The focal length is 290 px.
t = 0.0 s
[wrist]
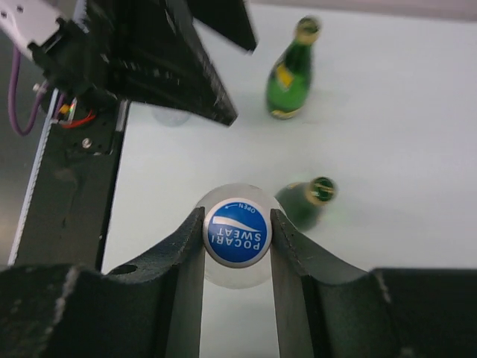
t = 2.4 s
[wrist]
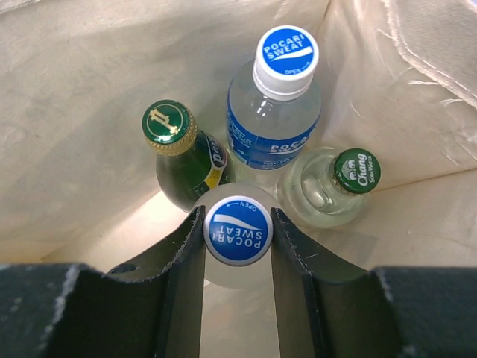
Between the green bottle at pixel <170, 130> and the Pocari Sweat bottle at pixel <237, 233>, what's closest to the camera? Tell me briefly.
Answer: I'd say the Pocari Sweat bottle.
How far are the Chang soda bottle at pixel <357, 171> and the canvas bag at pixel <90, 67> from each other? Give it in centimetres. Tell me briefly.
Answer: Straight line: 15.5 cm.
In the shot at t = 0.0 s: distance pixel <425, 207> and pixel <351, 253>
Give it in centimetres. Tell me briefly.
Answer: Somewhere around 15.2 cm.
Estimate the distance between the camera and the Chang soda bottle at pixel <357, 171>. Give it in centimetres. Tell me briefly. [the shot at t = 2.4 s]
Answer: 16.8 cm, roughly.
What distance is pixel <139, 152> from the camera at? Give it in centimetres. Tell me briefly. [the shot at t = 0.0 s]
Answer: It's roughly 48.1 cm from the lens.
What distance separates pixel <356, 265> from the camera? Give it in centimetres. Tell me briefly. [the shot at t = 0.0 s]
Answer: Roughly 44.8 cm from the viewpoint.
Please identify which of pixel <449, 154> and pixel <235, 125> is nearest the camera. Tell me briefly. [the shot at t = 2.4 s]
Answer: Looks like pixel <449, 154>.
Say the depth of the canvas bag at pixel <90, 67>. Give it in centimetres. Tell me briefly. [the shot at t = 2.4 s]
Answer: Its depth is about 14.9 cm.
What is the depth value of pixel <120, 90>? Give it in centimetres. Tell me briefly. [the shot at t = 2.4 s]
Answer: 17.4 cm, roughly.
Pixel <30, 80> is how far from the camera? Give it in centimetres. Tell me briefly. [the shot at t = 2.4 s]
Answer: Around 13.6 cm.
